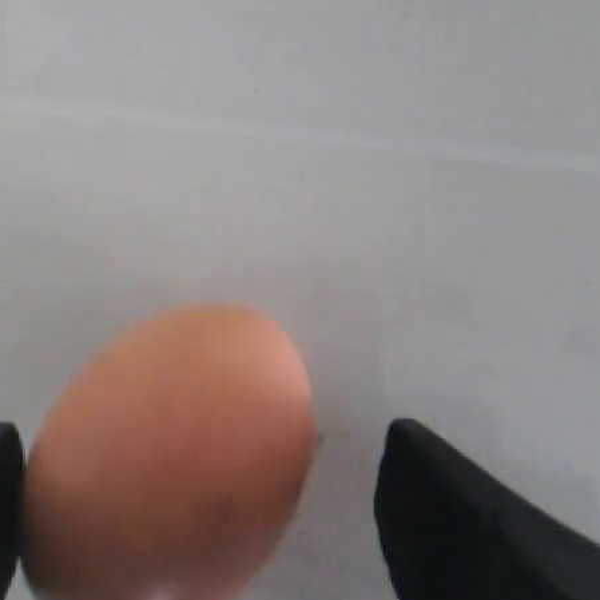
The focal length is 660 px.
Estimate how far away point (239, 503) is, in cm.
10.1
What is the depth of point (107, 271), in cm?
15.4
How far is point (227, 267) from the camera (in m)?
0.148
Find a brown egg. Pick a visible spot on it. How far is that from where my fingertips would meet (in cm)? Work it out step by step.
Where the fingertips would meet: pixel (206, 468), depth ≈ 12.0 cm
Brown egg: pixel (171, 455), depth ≈ 10.0 cm
Forward = object depth − fingertip depth = 10.0 − 12.0 = -2.0 cm
Right of the fingertips ≈ -0.5 cm
Down from the fingertips ≈ -0.7 cm
Total distance = √(forward² + right² + down²) = √((-2.0)² + (-0.5)² + (-0.7)²) = 2.2 cm
